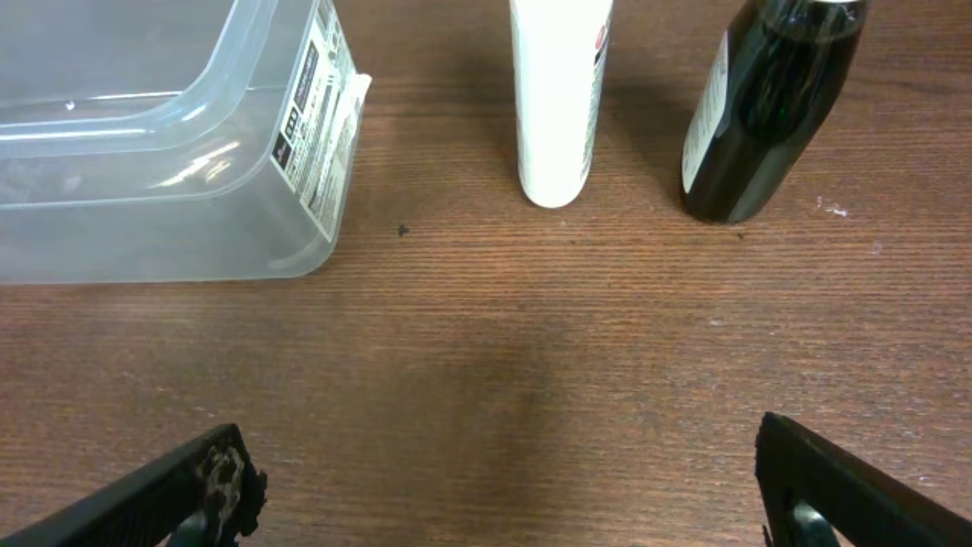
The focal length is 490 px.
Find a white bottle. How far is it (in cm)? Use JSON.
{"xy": [559, 91], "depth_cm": 15.1}
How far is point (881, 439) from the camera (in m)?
0.158
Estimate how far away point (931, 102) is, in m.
0.213
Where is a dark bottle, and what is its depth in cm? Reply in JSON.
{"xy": [767, 107], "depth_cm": 14.5}
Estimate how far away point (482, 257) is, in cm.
20.5
